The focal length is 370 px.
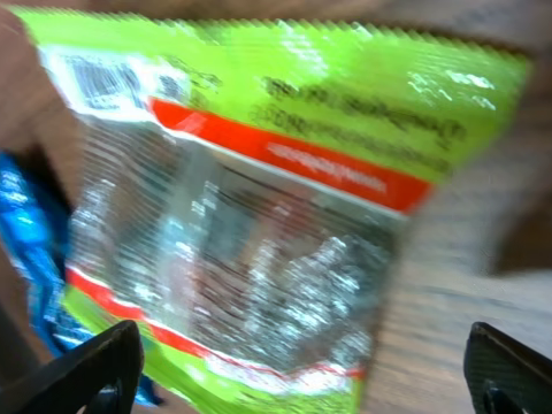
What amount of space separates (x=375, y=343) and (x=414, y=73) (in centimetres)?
10.0

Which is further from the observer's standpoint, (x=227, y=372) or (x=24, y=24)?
(x=24, y=24)

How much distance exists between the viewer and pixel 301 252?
104 mm

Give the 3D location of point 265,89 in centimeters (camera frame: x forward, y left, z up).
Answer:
(10.5, 0.3, 3.3)

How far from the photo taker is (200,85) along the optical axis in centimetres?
11.6

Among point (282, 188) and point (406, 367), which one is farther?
point (406, 367)

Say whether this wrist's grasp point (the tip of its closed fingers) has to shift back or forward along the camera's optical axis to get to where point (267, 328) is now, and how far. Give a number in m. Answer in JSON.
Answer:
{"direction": "forward", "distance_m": 0.023}

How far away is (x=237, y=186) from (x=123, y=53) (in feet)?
0.207

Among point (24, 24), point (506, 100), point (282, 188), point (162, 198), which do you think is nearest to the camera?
point (506, 100)

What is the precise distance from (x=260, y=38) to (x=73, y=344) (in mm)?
217

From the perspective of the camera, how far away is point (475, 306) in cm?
10.9

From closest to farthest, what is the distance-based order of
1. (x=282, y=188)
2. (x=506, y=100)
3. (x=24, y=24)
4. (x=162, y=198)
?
(x=506, y=100)
(x=282, y=188)
(x=162, y=198)
(x=24, y=24)

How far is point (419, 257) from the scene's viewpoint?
112mm

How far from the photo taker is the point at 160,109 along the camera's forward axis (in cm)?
12.6

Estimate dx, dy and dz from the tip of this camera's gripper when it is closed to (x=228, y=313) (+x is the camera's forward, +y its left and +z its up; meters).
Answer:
(0.026, 0.021, 0.000)

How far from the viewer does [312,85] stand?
9.8 cm

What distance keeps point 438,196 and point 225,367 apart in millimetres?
94

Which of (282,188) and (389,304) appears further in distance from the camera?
(389,304)

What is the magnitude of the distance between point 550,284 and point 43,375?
0.117 metres

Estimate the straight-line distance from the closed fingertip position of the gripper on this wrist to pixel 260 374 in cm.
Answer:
4.4

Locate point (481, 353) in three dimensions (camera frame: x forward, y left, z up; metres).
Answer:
(0.084, -0.048, -0.034)

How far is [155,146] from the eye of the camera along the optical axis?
0.424ft

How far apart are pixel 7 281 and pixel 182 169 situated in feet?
1.181

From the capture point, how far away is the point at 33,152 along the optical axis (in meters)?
0.220

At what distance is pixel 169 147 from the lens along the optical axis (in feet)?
0.410

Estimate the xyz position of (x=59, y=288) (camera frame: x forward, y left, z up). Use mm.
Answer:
(224, 125, -47)

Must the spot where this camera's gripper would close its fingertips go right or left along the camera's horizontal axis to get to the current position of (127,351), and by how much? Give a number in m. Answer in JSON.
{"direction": "left", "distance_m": 0.042}
